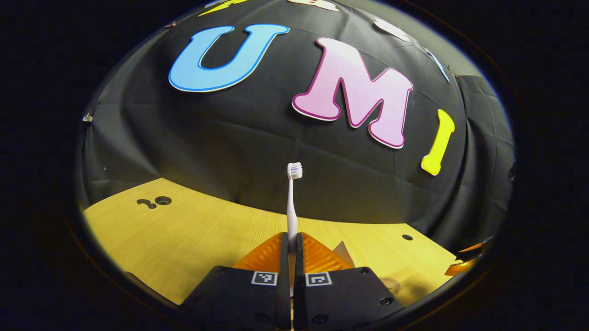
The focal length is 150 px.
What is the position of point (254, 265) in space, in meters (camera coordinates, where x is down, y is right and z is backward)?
(0.075, -0.026, -0.077)

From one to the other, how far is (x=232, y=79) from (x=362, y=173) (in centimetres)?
43.9

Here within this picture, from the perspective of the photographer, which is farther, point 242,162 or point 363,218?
point 363,218

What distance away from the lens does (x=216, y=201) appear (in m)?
0.39

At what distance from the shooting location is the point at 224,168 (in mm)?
363

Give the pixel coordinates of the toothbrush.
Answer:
(291,207)

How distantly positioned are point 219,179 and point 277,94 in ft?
0.96

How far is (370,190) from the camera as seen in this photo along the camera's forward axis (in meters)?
0.41

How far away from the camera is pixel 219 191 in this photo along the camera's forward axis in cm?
39.4

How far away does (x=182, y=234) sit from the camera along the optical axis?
204 mm

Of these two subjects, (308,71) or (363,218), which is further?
(363,218)

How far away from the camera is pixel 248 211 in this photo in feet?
1.30

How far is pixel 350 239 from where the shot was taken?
1.148 feet

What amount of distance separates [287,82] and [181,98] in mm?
283

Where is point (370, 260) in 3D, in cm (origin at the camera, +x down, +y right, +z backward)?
(25.2, 18.6, -25.5)

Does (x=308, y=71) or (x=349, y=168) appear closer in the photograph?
(x=308, y=71)

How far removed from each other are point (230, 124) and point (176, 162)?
22.5cm

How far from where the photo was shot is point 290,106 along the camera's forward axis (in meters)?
0.31
